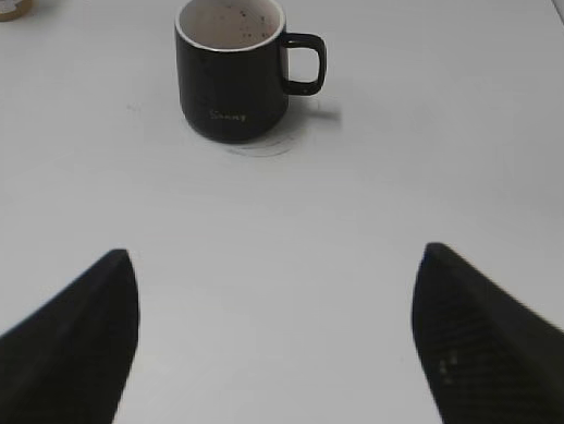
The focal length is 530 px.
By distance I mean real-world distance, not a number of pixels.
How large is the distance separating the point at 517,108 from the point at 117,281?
438 mm

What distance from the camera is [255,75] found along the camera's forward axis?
37.7 centimetres

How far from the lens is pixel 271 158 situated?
41.9cm

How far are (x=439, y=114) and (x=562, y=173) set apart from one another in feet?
0.346

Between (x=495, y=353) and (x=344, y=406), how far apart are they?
0.805 ft

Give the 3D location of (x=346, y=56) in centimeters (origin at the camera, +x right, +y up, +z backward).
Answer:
(6.1, 14.6, -49.4)

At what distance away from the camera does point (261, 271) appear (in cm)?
36.1

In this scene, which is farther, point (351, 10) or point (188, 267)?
point (351, 10)

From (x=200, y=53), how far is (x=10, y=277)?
19.3cm

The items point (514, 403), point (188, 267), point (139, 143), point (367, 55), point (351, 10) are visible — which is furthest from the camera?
point (351, 10)

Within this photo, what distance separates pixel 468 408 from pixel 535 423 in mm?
24

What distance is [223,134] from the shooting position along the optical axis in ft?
1.357

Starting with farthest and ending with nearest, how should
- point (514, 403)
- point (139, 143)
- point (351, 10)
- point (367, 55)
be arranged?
point (351, 10), point (367, 55), point (139, 143), point (514, 403)

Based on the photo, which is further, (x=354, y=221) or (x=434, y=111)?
(x=434, y=111)

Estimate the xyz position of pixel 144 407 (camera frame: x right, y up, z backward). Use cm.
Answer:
(-7.8, -10.9, -31.1)

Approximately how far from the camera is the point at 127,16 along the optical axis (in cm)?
51.7

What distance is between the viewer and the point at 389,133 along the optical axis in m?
0.438

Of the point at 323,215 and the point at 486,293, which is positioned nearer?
the point at 486,293

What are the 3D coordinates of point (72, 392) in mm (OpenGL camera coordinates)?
(-33, -28, -87)

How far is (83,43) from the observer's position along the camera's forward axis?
19.36 inches

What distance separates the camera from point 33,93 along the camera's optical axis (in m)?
0.452

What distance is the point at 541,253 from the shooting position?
0.377 meters

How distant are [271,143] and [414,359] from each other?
19.5 centimetres
